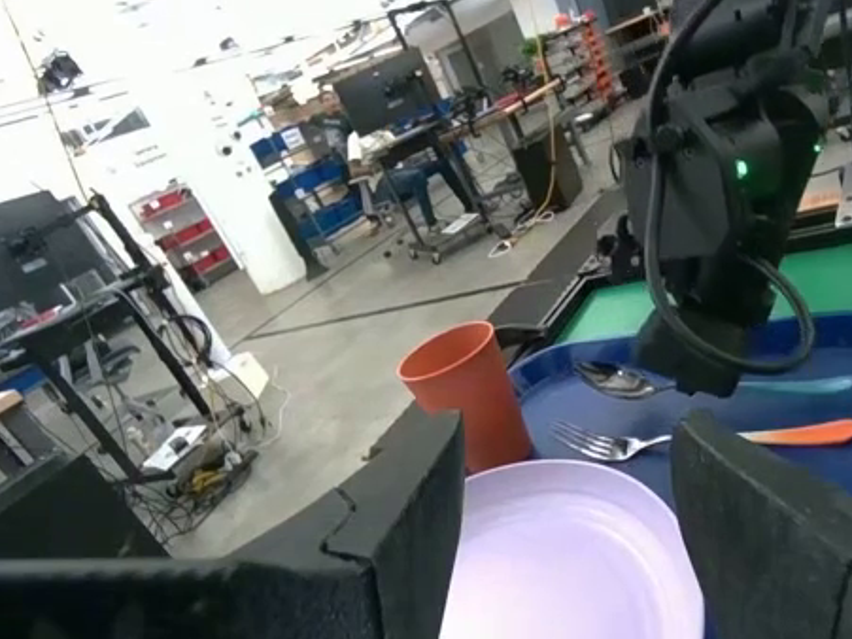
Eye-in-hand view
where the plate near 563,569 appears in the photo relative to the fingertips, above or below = below
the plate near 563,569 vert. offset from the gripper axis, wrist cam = down 215 mm
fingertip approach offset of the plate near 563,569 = 209 mm
